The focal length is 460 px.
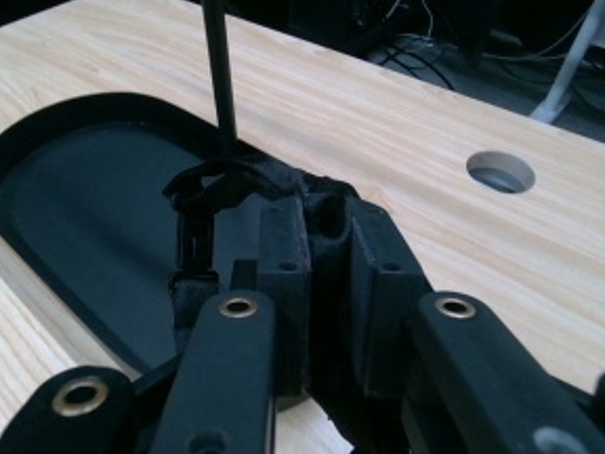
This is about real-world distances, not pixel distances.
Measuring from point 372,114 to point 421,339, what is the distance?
34.9cm

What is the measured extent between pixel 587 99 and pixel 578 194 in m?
1.54

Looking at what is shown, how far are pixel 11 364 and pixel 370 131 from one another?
298 mm

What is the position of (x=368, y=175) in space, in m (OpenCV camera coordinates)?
(0.049, -0.038, 0.342)

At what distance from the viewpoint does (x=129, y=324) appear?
0.25 metres

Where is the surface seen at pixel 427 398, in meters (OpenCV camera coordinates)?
(0.019, 0.027, 0.072)

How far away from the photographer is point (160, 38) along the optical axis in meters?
0.49

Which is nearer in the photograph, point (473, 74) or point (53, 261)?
point (53, 261)

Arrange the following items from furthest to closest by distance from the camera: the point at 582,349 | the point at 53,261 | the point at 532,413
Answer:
the point at 53,261
the point at 582,349
the point at 532,413

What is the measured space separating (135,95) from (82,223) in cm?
11.9

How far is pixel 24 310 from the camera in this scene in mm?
258

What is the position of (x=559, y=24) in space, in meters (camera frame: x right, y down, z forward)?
(0.912, -0.721, 1.641)

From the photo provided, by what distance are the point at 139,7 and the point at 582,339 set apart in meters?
0.57

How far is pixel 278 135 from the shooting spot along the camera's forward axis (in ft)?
1.23

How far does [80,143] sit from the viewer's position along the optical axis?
0.36 meters

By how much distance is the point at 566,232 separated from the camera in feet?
1.01

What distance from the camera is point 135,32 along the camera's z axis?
0.50 metres

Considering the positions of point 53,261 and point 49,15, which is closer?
point 53,261

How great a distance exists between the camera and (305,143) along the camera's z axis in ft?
1.21

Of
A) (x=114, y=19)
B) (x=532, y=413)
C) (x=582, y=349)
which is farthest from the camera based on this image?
(x=114, y=19)

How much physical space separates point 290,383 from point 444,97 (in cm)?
38.9

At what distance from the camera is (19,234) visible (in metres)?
0.29

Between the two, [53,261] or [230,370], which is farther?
[53,261]
